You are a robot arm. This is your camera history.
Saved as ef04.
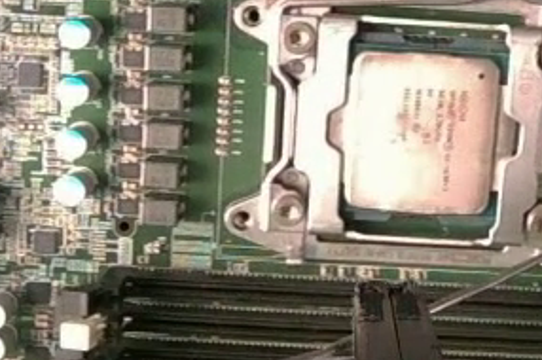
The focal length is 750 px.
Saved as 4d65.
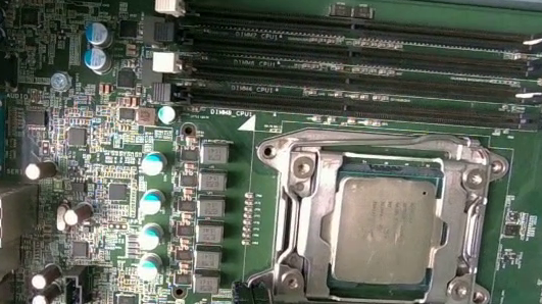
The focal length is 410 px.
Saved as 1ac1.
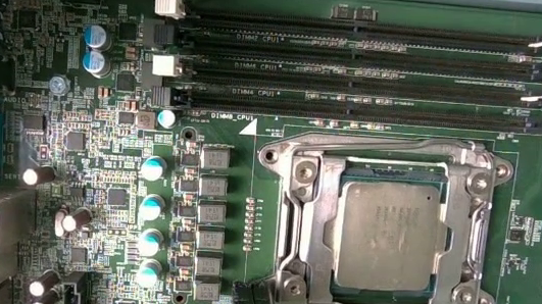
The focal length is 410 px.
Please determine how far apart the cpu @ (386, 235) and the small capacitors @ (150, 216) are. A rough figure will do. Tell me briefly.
9 cm or so.
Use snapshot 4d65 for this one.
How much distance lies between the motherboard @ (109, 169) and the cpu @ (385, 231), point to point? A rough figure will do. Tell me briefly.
approx 11 cm
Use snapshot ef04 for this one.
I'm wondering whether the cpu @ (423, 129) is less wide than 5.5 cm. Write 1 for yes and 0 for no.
1
